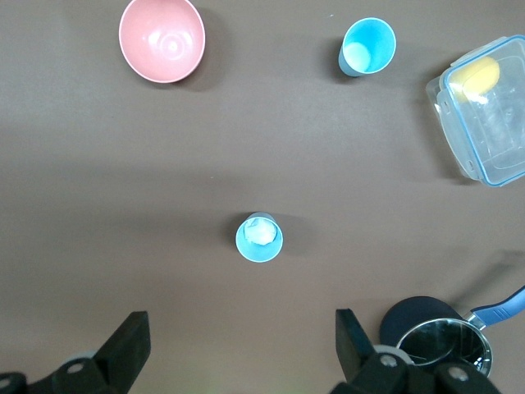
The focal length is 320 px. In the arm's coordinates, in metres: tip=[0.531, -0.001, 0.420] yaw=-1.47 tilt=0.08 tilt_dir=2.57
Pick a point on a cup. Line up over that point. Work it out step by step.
Cup: pixel (259, 234)
Spot straight below the gripper: (267, 190)
Error right in the picture ≈ -0.015 m
Error up in the picture ≈ -0.079 m
Picture right, in the arm's axes = (cos(yaw), sin(yaw)) = (cos(-1.47), sin(-1.47)) = (0.101, -0.995)
Picture up, in the arm's axes = (-sin(yaw), cos(yaw)) = (0.995, 0.101)
Move = error right × picture right + error up × picture up = -0.015 × (0.101, -0.995) + (-0.079) × (0.995, 0.101) = (-0.080, 0.007) m
Goal = tip + move = (0.531, -0.001) + (-0.080, 0.007) = (0.451, 0.006) m
Distance to move = √((-0.080)² + 0.007²) = 0.080 m
Lined up already (within 0.02 m)? 0.080 ≥ 0.02, so no
